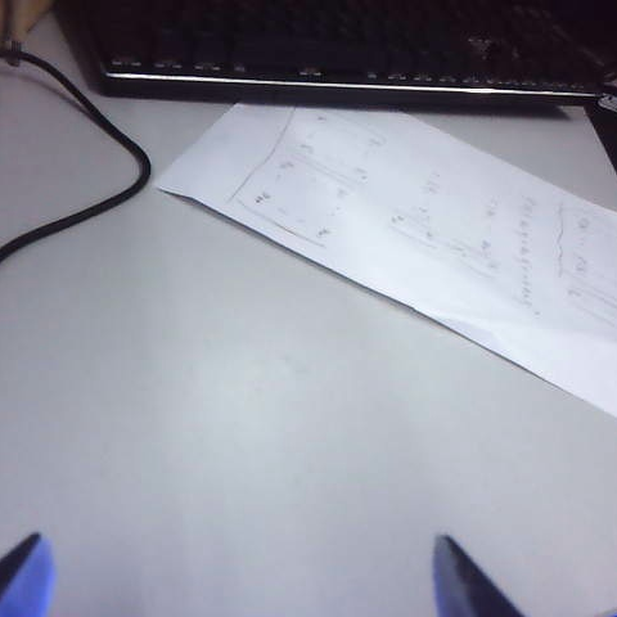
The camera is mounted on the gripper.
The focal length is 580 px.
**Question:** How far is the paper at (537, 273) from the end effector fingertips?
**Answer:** 12 inches.

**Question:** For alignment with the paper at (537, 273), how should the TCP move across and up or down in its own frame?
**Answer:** 6 inches right / 3 inches down.

